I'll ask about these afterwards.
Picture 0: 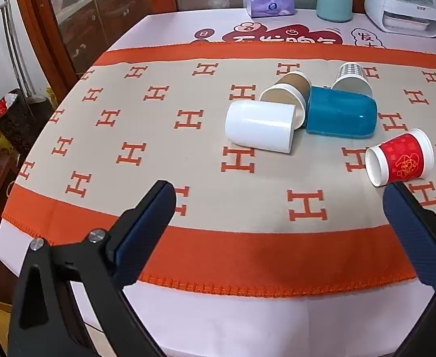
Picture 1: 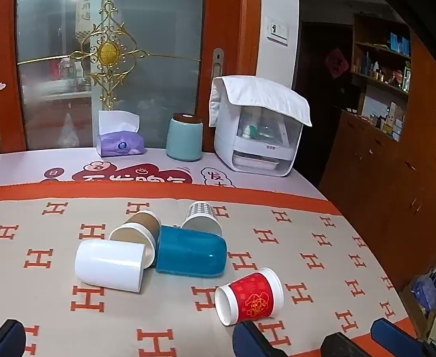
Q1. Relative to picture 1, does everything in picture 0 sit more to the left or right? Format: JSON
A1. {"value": "right"}

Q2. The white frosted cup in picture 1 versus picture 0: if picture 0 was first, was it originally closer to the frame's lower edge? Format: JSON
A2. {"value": "no"}

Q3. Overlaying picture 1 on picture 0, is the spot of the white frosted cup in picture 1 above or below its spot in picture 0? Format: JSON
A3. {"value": "below"}

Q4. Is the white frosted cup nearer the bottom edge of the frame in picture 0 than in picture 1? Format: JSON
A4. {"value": "no"}

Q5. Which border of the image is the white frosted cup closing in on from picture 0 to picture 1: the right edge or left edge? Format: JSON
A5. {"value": "left edge"}

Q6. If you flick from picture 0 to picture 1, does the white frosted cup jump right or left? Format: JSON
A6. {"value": "left"}

